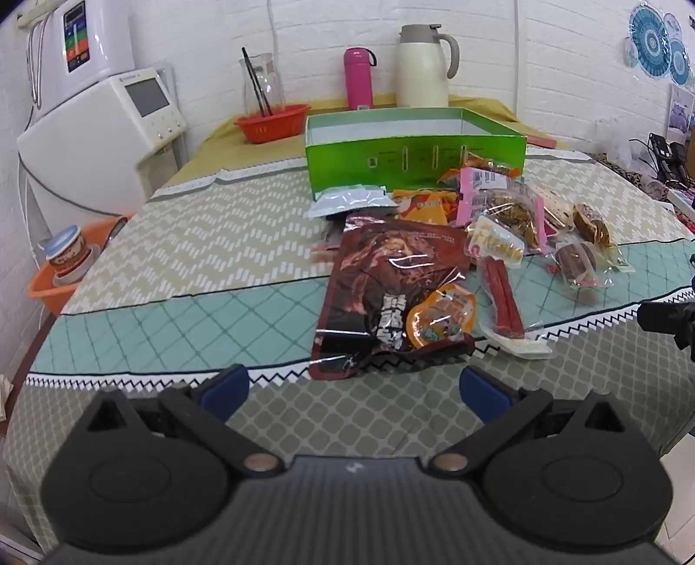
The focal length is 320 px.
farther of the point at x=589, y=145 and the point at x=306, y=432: the point at x=589, y=145
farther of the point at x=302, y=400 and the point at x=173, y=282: the point at x=173, y=282
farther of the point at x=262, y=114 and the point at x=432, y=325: the point at x=262, y=114
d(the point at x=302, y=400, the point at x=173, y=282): 18.7 cm
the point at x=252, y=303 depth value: 24.2 cm
